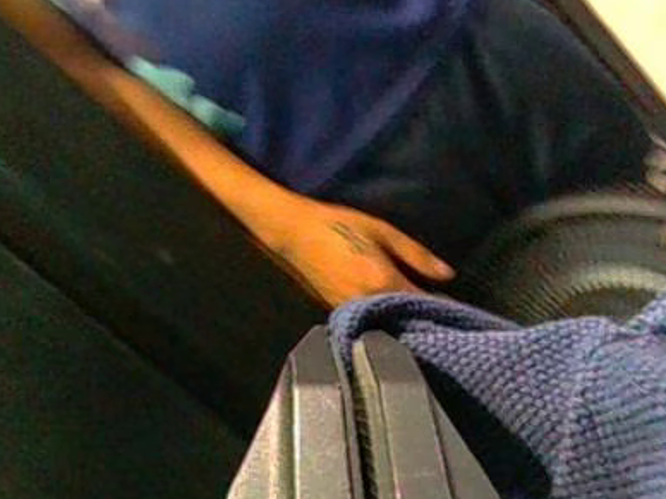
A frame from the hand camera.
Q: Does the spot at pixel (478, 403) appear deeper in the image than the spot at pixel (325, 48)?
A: no
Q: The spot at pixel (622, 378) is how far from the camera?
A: about 3.7 inches
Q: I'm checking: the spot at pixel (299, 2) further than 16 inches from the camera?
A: yes
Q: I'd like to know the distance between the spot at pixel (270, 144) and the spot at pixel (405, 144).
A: about 4.5 inches
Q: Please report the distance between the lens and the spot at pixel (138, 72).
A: about 21.8 inches
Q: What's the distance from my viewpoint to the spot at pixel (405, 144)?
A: about 23.4 inches
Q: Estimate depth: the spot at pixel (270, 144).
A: about 22.7 inches
